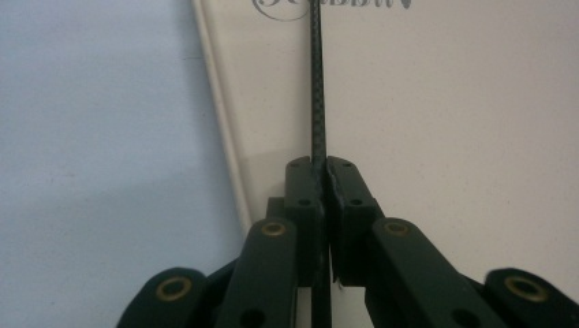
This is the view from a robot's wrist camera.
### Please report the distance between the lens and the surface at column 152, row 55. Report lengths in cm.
11.9 centimeters

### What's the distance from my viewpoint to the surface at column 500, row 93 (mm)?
172 millimeters

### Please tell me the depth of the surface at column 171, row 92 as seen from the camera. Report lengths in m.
0.116 meters

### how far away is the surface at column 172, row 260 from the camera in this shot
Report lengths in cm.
9.7 centimeters

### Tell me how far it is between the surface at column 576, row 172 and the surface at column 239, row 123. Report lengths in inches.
7.5 inches

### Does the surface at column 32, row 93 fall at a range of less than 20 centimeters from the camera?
Yep

